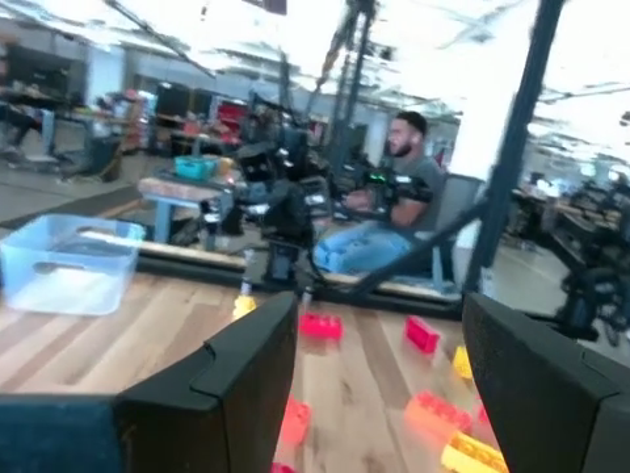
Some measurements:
Question: What's the distance to the orange block at (432, 414) from the camera position? Give it in cm. No need to be exact.
Answer: Measured from the camera, the orange block at (432, 414) is 46 cm away.

Question: How wide do my fingers need to spread to hold the orange block at (432, 414)? Give it in cm. No need to be exact.
Answer: To grasp the orange block at (432, 414), the gripper must open about 4 cm.

Question: I need the length of the orange block at (432, 414). Give it in cm. No need to be exact.
Answer: The longest visible dimension of the orange block at (432, 414) is 6 cm.

Question: Tell me the distance from the viewpoint to the red block at (420, 334). Give it in cm. No need to be exact.
Answer: The estimated depth of the red block at (420, 334) from the camera is 67 cm.

